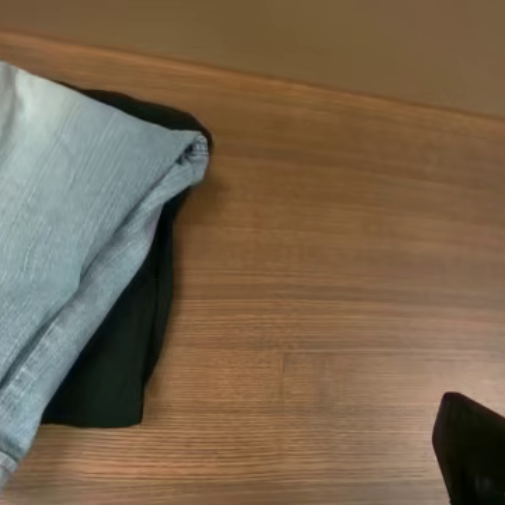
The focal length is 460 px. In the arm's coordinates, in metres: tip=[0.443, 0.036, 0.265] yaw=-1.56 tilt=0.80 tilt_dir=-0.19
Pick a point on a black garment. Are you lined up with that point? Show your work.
Black garment: at (97, 400)
Going straight down, the gripper lands at: (144, 408)
Gap right in the picture ≈ -0.034 m
Gap up in the picture ≈ 0.005 m
Picture right, in the arm's axes = (cos(yaw), sin(yaw)) = (cos(-1.56), sin(-1.56)) = (0.011, -1.000)
Picture up, in the arm's axes = (-sin(yaw), cos(yaw)) = (1.000, 0.011)
Move = gap right × picture right + gap up × picture up = -0.034 × (0.011, -1.000) + 0.005 × (1.000, 0.011) = (0.005, 0.034) m
Target = tip + move = (0.443, 0.036) + (0.005, 0.034) = (0.448, 0.070) m
Length of the move = √(0.005² + 0.034²) = 0.034 m
Lined up (within 0.02 m)? 0.034 ≥ 0.02, so no
